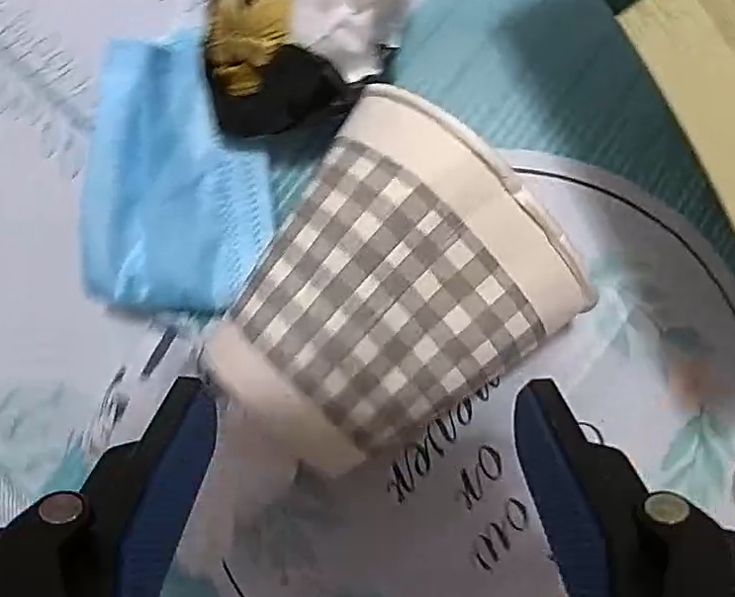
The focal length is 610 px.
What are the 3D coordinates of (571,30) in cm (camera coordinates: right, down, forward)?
(7.3, -9.4, 19.3)

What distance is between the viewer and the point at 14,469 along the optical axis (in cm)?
19.8

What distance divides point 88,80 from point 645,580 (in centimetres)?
23.0

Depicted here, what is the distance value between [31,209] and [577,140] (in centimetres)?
19.9

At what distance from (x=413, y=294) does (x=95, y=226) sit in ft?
0.377

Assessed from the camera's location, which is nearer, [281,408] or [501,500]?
[281,408]

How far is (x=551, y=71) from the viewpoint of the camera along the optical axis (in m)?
0.192

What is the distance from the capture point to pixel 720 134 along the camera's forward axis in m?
0.129

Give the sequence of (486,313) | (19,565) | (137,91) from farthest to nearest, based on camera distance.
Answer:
1. (137,91)
2. (486,313)
3. (19,565)

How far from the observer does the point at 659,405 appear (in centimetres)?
18.2

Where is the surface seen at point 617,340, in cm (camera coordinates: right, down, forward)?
(8.0, 1.5, 18.5)

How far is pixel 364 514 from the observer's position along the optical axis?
0.188 m

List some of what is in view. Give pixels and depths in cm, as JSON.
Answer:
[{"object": "gingham paper cup", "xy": [395, 287], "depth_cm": 14.4}, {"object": "crumpled black-and-gold wrapper", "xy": [278, 6], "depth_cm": 16.4}, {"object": "blue face mask", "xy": [167, 188], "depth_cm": 18.4}]

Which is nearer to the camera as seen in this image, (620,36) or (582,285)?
(582,285)

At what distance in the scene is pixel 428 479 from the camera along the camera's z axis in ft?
0.613

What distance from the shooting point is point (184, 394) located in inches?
4.33

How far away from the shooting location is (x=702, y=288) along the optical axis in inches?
7.22

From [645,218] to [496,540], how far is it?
0.116 metres
